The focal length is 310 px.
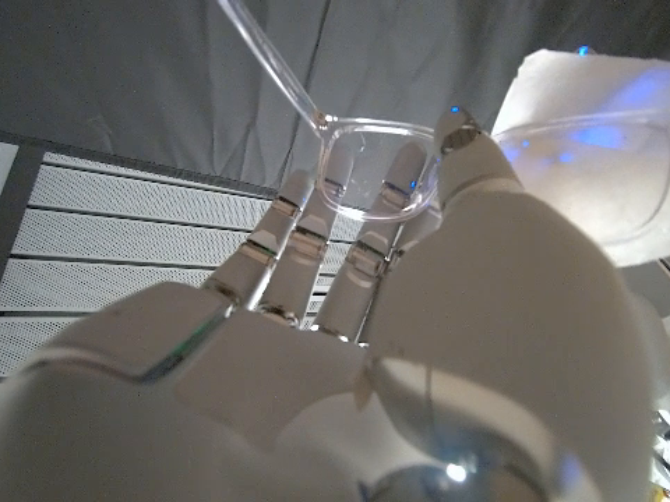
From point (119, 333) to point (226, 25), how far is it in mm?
571

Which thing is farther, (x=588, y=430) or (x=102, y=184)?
(x=102, y=184)

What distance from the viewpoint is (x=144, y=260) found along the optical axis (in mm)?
1335

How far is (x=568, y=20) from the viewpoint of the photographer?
1.692ft

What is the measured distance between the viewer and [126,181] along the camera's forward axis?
1.43 meters

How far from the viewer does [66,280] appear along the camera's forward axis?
1197 mm

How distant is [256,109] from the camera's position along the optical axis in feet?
2.08

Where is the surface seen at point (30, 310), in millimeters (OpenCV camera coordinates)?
(-1048, 191, 1119)

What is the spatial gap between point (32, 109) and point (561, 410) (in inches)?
34.34

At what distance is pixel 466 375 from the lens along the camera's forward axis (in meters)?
0.05

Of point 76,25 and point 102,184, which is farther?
point 102,184

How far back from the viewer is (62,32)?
0.51m

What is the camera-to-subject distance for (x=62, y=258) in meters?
1.22

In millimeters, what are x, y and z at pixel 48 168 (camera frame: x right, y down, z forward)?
(-1153, -307, 1324)

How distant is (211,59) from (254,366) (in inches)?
24.06

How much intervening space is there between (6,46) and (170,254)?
93.5cm

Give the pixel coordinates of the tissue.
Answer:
(638, 154)

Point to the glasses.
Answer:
(381,166)
